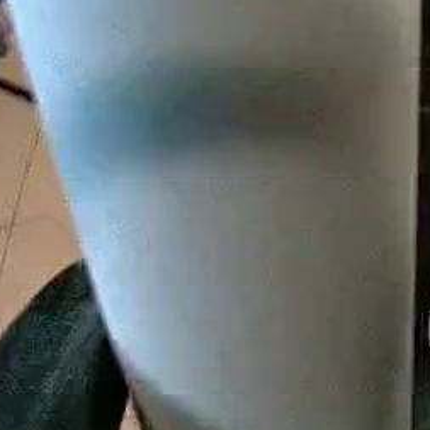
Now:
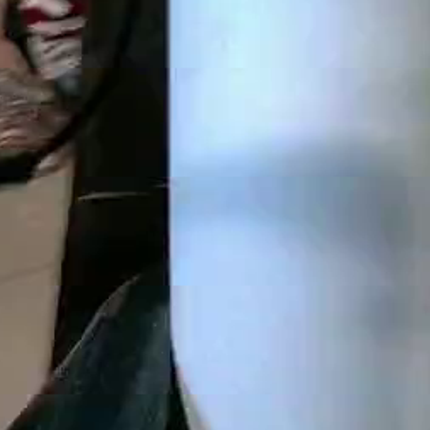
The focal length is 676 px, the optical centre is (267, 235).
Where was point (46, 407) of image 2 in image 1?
on the gripper
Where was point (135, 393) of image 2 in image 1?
on the gripper
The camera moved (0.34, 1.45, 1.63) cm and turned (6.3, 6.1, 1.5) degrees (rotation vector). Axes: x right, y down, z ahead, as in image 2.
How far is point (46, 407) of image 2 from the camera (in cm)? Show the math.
In image 1: it moves with the camera, so can't triangulate
Depth: about 6.8 cm
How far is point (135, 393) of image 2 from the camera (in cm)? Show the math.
In image 1: it moves with the camera, so can't triangulate
Depth: about 7.0 cm
